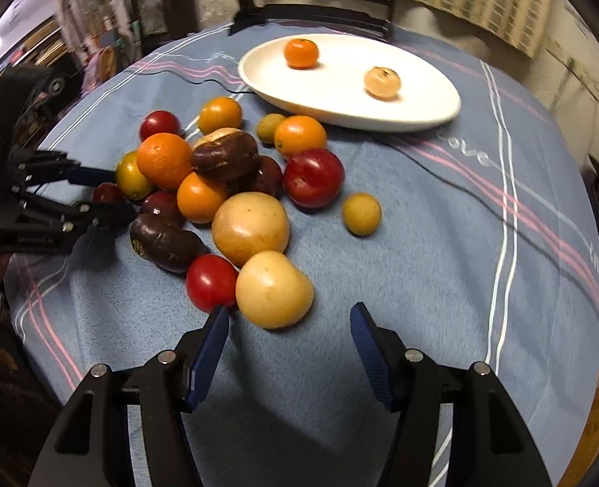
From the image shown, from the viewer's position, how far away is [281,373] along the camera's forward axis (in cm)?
11.6

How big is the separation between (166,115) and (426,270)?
244 mm

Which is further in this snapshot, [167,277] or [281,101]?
[281,101]

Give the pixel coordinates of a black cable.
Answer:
[448,181]

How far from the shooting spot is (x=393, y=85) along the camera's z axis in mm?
206

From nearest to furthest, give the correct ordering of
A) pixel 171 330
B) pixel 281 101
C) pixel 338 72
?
pixel 171 330
pixel 281 101
pixel 338 72

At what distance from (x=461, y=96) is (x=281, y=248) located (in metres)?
0.339

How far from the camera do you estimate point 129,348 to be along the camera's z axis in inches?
4.59

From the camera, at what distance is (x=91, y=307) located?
0.415 feet

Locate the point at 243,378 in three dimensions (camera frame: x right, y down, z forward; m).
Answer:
(-0.029, 0.072, 0.115)

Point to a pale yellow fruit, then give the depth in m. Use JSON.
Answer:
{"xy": [274, 290], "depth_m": 0.108}

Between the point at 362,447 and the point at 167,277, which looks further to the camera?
the point at 167,277

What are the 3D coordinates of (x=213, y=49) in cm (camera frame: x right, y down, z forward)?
(-15.8, -36.5, 33.6)

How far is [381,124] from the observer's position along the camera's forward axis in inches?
6.75

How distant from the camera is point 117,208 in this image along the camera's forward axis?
0.145 meters

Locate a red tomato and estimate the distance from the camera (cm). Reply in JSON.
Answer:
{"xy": [210, 282], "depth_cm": 11.7}

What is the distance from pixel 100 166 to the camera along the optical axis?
19.8 cm

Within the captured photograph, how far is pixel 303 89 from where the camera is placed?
0.235 metres

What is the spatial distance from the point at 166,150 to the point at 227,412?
16.3 cm

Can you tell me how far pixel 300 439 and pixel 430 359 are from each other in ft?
0.266
